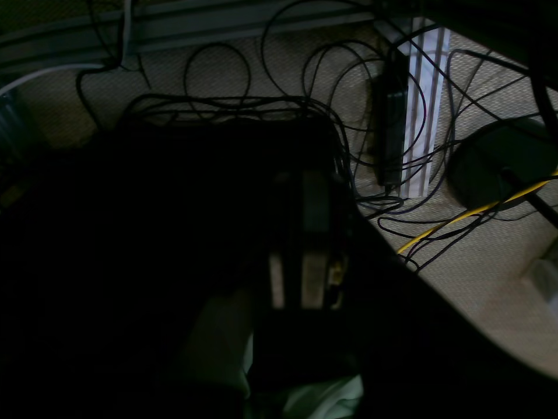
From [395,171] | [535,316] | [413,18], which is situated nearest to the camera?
[413,18]

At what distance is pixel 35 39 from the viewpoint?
57.2 centimetres

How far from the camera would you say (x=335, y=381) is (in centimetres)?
26.0

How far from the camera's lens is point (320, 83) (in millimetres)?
604

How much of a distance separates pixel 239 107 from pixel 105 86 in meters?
0.27

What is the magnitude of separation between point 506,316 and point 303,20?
1.07m

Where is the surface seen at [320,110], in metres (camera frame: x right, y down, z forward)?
(0.086, -0.199, 0.637)

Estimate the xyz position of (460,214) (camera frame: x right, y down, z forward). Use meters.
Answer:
(0.437, 0.012, 0.726)

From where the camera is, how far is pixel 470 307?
3.159 ft

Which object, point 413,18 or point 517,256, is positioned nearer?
point 413,18

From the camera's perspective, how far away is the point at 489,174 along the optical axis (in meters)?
0.64

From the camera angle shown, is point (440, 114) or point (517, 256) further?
point (517, 256)

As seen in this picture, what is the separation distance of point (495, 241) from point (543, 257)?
165 millimetres

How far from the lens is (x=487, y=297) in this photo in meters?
0.93

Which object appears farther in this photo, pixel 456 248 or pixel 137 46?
pixel 456 248

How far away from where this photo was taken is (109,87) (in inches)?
25.88

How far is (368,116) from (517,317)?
2.877ft

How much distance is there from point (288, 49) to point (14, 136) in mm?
597

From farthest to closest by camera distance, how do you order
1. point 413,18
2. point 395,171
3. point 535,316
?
point 535,316
point 395,171
point 413,18

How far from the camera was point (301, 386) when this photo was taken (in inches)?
10.25

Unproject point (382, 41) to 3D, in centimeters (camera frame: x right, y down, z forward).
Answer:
(17.9, -29.0, 53.5)

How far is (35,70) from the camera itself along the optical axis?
1.968 feet

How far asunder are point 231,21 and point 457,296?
94.8 cm
